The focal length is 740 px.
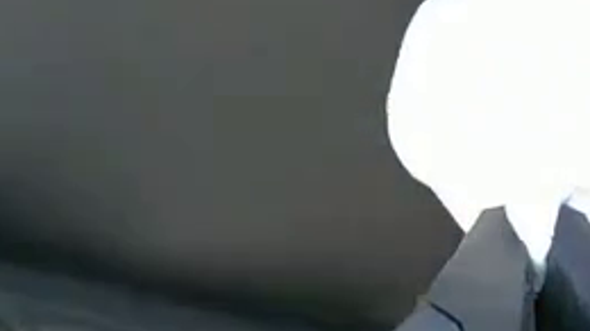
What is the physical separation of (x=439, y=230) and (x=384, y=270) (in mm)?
25

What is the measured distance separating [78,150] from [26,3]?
51mm

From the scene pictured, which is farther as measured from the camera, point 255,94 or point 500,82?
point 255,94

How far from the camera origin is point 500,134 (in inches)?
4.60

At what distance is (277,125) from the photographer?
242 mm

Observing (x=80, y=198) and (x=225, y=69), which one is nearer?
(x=225, y=69)

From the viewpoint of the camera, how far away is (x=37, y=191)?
0.276m

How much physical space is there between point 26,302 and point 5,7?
10.0 centimetres

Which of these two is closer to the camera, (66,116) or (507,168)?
(507,168)

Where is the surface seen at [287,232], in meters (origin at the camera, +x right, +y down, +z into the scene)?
(-0.001, 0.023, 0.258)

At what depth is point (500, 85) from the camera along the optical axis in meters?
0.120

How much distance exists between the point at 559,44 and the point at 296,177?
13.9 cm

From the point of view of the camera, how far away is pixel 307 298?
0.876ft

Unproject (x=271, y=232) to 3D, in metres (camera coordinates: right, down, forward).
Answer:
(-0.007, 0.023, 0.260)

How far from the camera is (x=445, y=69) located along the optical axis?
0.419 feet

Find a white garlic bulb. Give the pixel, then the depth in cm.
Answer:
(545, 109), 11.5 cm

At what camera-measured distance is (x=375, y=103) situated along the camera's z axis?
0.230 metres

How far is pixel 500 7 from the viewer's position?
0.125 metres
